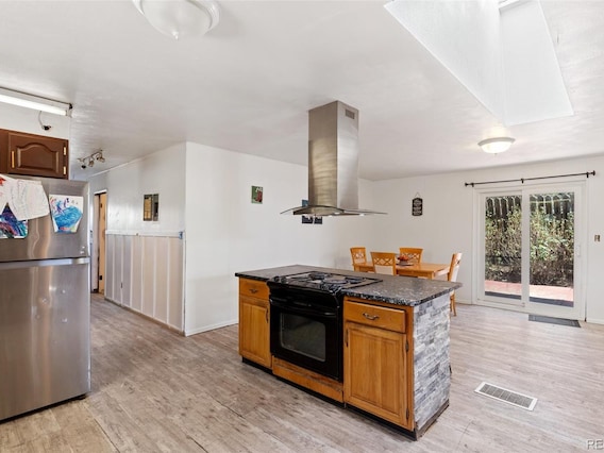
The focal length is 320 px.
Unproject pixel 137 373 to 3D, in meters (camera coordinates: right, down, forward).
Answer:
(-1.52, 1.36, 3.05)

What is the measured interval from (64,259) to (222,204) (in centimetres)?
208

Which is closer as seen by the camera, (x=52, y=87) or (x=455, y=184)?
(x=52, y=87)

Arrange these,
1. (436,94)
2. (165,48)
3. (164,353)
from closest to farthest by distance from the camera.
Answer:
1. (165,48)
2. (436,94)
3. (164,353)

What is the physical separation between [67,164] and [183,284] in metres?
1.85

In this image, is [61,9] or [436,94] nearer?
[61,9]

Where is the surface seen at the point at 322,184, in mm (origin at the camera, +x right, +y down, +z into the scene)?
(186, -369, 2827)

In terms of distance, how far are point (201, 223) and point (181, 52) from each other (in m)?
2.47

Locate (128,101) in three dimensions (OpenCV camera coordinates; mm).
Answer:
(-1470, -1060, 2795)

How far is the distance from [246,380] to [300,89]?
2496mm

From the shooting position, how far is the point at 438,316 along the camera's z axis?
229 cm

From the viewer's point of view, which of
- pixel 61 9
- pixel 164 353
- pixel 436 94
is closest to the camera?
pixel 61 9

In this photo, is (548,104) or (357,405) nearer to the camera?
(357,405)

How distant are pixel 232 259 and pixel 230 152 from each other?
58.7 inches

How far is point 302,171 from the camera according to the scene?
5.49 m

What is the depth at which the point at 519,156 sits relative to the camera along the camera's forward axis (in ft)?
14.9

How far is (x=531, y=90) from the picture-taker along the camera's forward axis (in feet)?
9.74

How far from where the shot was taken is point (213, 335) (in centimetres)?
408

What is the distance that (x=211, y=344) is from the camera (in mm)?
3776

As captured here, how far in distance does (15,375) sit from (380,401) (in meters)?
2.56

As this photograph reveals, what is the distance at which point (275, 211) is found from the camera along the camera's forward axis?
16.7 ft

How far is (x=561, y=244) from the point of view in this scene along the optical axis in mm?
4785

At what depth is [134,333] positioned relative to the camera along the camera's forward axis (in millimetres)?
4156
